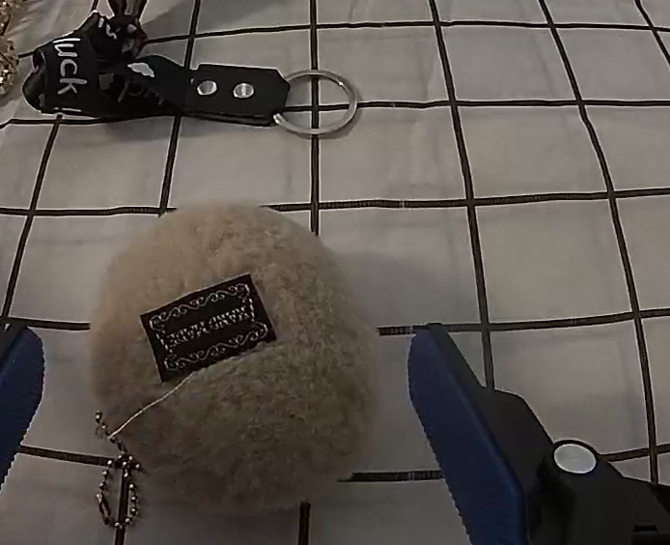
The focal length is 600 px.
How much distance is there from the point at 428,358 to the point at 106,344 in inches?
2.66

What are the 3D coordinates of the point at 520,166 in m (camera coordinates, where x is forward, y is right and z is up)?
(0.180, 0.059, 0.031)

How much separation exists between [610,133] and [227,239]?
13.6 cm

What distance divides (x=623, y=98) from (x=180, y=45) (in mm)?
167

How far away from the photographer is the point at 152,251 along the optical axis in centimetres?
12.8

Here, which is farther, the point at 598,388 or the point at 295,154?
the point at 295,154

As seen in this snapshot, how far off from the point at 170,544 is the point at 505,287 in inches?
4.40

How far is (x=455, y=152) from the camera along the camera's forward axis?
0.600 ft

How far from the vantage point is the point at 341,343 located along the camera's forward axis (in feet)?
0.402

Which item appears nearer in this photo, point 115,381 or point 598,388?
point 115,381

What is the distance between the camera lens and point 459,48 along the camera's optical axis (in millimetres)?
202

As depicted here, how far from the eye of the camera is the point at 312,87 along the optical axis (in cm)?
19.7

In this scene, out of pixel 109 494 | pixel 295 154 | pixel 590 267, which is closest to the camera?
pixel 109 494

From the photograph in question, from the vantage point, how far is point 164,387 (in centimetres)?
11.3

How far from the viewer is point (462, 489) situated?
3.64 inches

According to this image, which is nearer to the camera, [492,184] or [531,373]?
[531,373]

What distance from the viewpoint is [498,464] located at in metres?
0.083

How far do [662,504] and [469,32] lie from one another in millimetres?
178

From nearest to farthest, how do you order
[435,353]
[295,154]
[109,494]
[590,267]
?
1. [435,353]
2. [109,494]
3. [590,267]
4. [295,154]

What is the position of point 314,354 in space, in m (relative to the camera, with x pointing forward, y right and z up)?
(0.118, -0.004, -0.016)

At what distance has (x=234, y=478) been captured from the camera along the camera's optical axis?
11.2 centimetres

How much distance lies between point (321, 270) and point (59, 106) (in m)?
0.111

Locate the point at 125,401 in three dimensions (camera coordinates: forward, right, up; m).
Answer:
(0.117, -0.043, -0.028)
